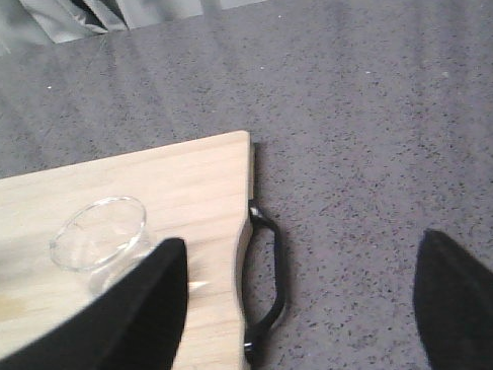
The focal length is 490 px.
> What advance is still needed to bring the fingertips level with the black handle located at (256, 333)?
11.0 centimeters
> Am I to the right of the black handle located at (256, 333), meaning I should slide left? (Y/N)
Y
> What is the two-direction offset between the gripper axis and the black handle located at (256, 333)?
left 2.5 centimeters; down 11.9 centimeters
